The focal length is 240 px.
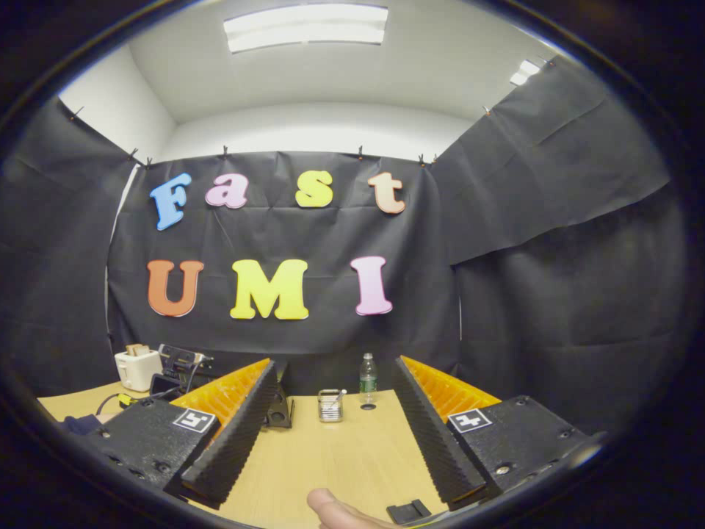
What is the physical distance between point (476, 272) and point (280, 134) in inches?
65.67

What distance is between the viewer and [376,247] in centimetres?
116.3

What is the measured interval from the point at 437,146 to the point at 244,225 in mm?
1686

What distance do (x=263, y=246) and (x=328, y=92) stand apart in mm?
1997

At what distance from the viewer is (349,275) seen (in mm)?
1087

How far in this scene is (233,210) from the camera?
1050 mm

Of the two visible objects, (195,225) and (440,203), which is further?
(440,203)

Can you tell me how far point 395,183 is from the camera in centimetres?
131.8

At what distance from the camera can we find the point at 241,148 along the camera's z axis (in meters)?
1.158

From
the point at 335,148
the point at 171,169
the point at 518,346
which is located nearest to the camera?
the point at 518,346

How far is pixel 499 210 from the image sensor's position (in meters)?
0.886

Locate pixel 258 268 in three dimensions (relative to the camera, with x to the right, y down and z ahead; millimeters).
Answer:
(-429, 20, 1009)

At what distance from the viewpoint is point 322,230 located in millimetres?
1140

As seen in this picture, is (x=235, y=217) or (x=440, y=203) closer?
(x=235, y=217)

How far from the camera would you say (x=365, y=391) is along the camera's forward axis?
741 millimetres

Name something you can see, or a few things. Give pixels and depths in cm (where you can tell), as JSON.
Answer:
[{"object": "bottle", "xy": [367, 379], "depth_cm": 75.1}, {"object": "wire basket", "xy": [329, 406]}]

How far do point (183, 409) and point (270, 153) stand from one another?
1.456 meters

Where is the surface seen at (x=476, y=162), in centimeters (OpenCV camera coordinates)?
(66.4, -61.1, 100.4)
